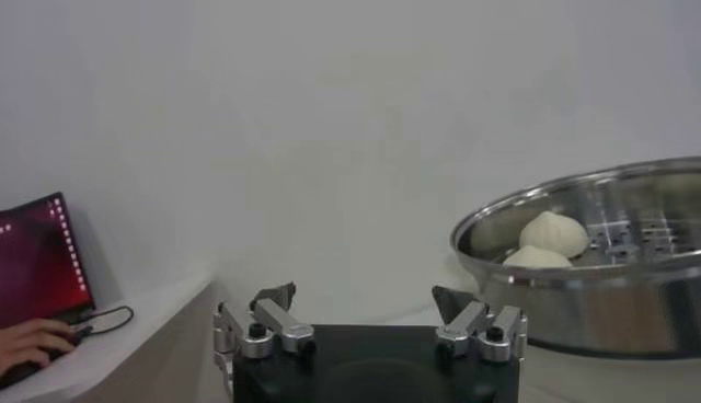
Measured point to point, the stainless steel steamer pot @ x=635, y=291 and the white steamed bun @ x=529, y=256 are 124 millimeters apart.
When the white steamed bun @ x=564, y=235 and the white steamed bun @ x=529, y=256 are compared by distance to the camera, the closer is the white steamed bun @ x=529, y=256.
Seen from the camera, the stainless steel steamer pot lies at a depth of 242 millimeters.
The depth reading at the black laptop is 711 millimeters.
